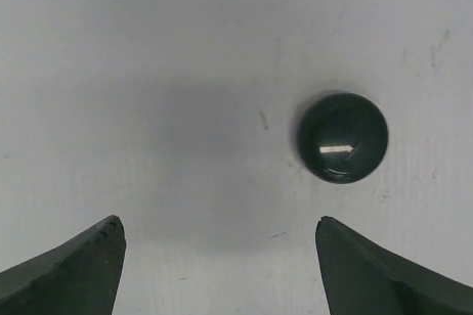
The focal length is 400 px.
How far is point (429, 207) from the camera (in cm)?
23.6
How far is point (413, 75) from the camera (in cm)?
22.3
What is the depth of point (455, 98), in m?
0.226
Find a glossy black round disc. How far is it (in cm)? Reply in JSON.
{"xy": [342, 134], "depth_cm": 21.1}
